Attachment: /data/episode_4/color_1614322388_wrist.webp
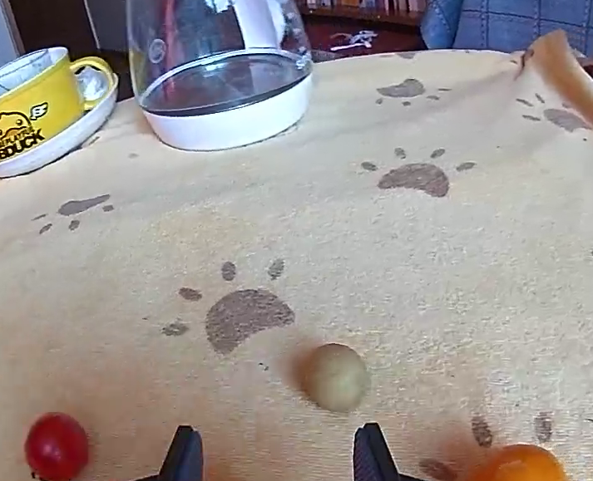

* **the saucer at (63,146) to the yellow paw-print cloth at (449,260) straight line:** 36 centimetres
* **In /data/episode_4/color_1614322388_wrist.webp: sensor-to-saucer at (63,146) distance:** 44 centimetres
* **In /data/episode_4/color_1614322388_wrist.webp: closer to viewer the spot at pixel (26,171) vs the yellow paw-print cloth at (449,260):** the yellow paw-print cloth at (449,260)
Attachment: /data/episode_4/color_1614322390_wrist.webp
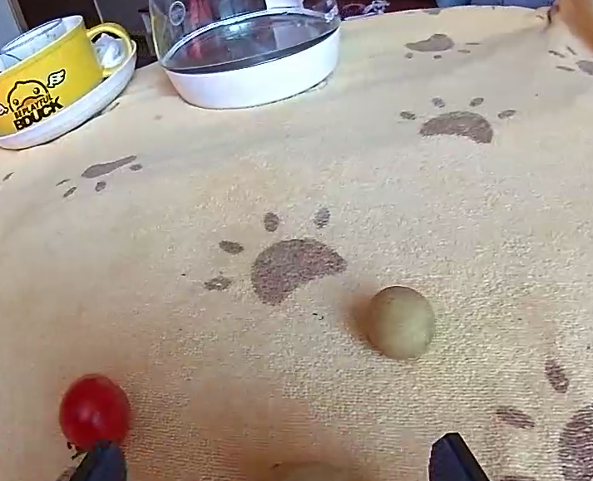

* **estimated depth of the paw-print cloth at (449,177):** 27 centimetres
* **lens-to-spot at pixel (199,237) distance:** 27 centimetres
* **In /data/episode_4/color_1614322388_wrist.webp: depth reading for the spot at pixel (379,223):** 29 centimetres
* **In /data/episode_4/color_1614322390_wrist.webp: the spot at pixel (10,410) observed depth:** 20 centimetres
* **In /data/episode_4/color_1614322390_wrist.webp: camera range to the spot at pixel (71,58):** 43 centimetres
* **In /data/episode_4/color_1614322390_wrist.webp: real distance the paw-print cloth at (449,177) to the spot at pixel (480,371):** 12 centimetres
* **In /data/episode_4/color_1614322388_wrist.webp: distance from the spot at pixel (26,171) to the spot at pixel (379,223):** 34 centimetres
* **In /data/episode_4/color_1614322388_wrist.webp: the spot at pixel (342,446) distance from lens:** 19 centimetres
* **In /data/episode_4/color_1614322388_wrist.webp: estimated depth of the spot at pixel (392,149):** 36 centimetres
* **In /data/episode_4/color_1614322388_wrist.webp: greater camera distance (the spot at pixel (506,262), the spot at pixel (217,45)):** the spot at pixel (217,45)
